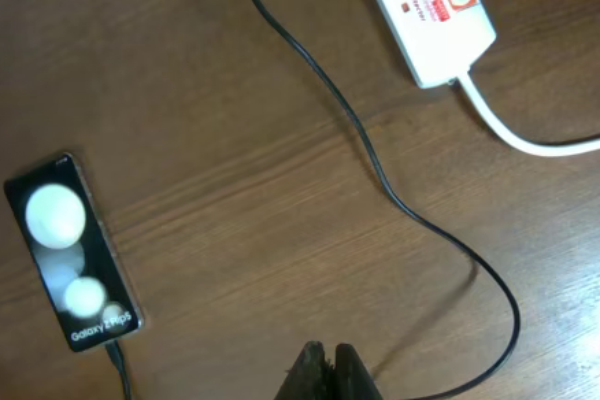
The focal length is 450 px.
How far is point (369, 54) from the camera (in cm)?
36.3
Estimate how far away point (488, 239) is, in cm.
35.9
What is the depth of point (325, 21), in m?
0.365
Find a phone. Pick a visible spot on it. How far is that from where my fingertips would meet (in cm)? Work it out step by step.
Where the fingertips would meet: pixel (332, 364), depth ≈ 9.5 cm
Phone: pixel (50, 193), depth ≈ 38.5 cm
Ahead = object depth − fingertip depth = 38.5 − 9.5 = 29.0 cm
Right of the fingertips ≈ -24.7 cm
Down from the fingertips ≈ -4.1 cm
Total distance = √(ahead² + right² + down²) = √(29.0² + (-24.7)² + (-4.1)²) = 38.3 cm
